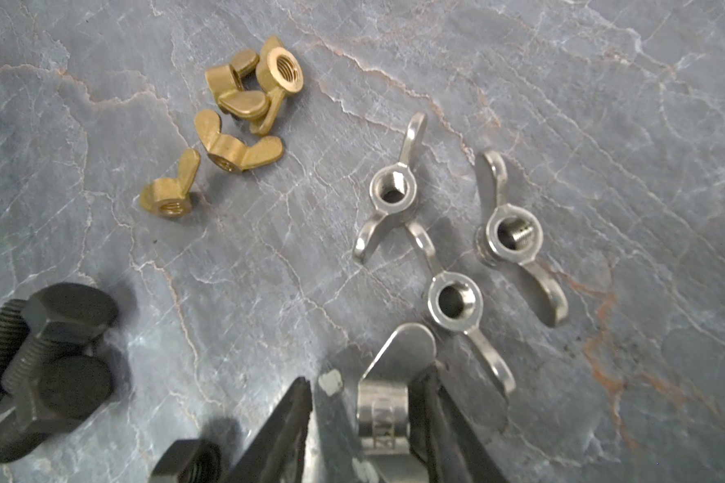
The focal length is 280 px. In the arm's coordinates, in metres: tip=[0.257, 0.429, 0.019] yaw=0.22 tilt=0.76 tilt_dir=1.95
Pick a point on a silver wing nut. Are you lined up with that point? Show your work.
Silver wing nut: at (380, 413)
Where the gripper would land if lowered vertically: (360, 396)
Error right in the picture ~ 0.008 m
Error up in the picture ~ -0.001 m
Picture right, in the arm's axes = (cos(yaw), sin(yaw)) = (cos(0.22), sin(0.22)) = (0.976, 0.218)
Picture up, in the arm's axes = (-sin(yaw), cos(yaw)) = (-0.218, 0.976)
Move = error right * picture right + error up * picture up = 0.008 * (0.976, 0.218) + (-0.001) * (-0.218, 0.976) = (0.008, 0.001) m
New position = tip + move = (0.257, 0.429) + (0.008, 0.001) = (0.265, 0.430) m
Length of the move = sqrt(0.008**2 + 0.001**2) = 0.008 m
Lined up (within 0.02 m)? 0.008 < 0.02, so yes
